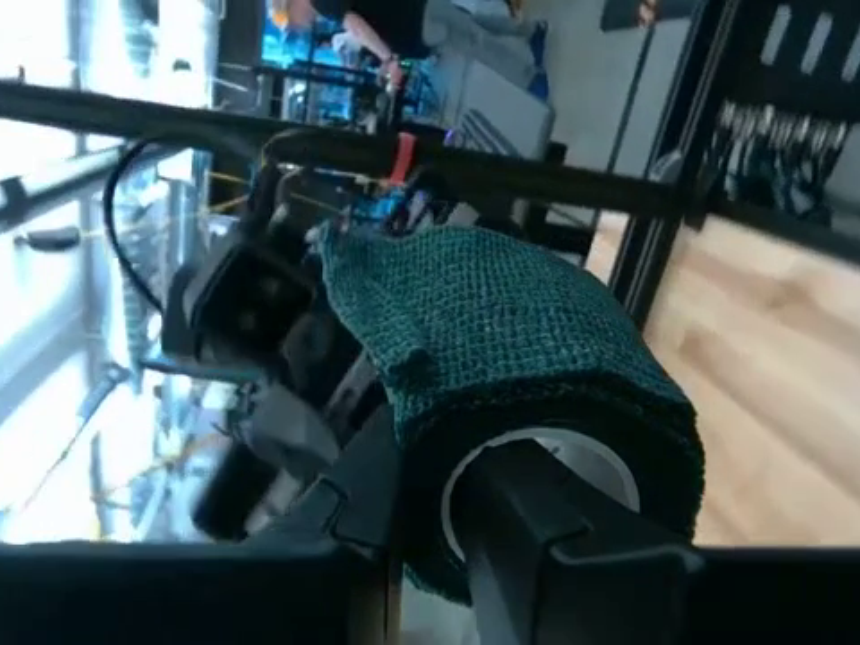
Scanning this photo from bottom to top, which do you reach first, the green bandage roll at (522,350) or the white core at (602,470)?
the white core
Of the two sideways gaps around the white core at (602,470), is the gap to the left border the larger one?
yes
